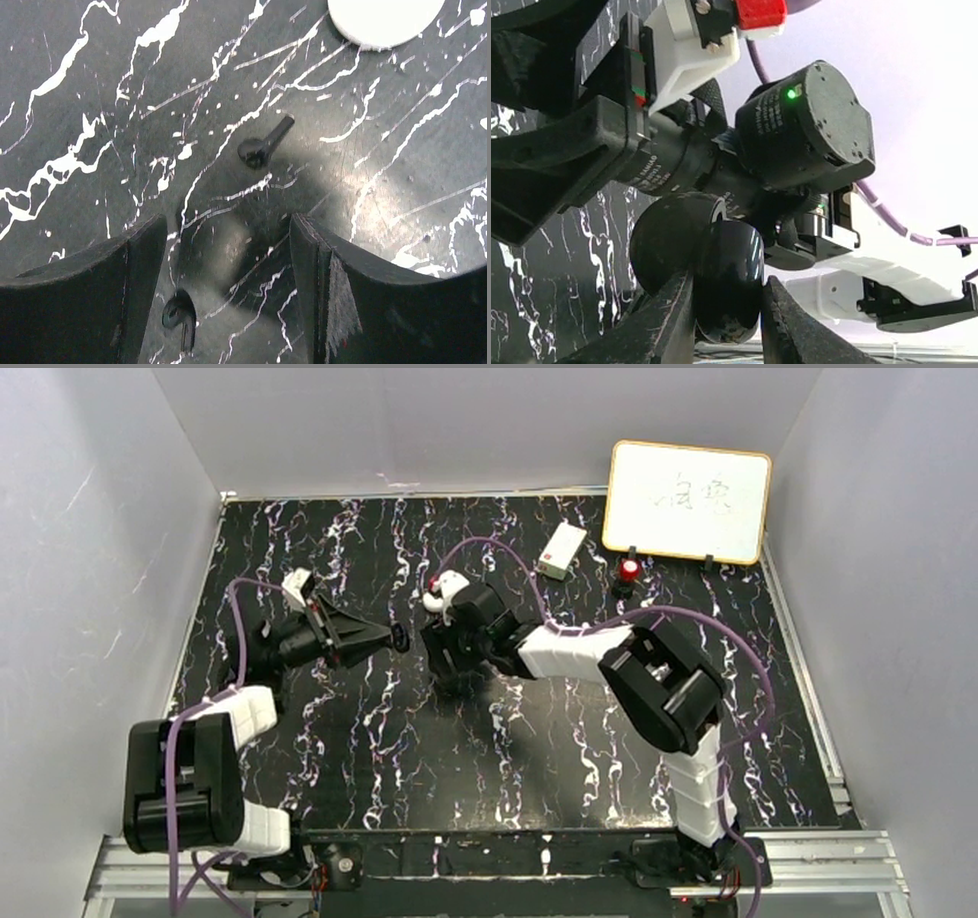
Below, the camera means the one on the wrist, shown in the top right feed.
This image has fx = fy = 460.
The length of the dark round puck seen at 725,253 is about 3.8 cm.
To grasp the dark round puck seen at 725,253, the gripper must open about 2.0 cm.
